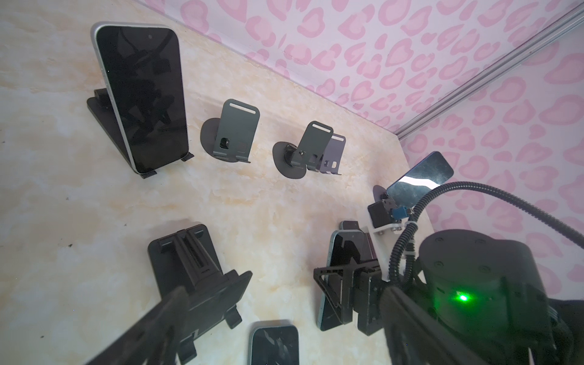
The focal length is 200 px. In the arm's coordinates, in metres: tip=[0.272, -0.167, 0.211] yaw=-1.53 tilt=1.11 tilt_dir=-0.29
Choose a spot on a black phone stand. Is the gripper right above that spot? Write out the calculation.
Black phone stand: pixel (228, 133)
Going straight down, the gripper lands at: (209, 308)
Error right in the picture ≈ -0.002 m
Error up in the picture ≈ 0.215 m
Picture right, in the arm's axes = (cos(yaw), sin(yaw)) = (cos(-1.53), sin(-1.53)) = (0.041, -0.999)
Picture up, in the arm's axes = (-sin(yaw), cos(yaw)) = (0.999, 0.041)
Move = error right × picture right + error up × picture up = -0.002 × (0.041, -0.999) + 0.215 × (0.999, 0.041) = (0.215, 0.011) m
Goal = tip + move = (0.272, -0.167) + (0.215, 0.011) = (0.487, -0.156) m
Length of the move = √(0.215² + 0.011²) = 0.215 m
Lined up (within 0.02 m)? 0.215 ≥ 0.02, so no
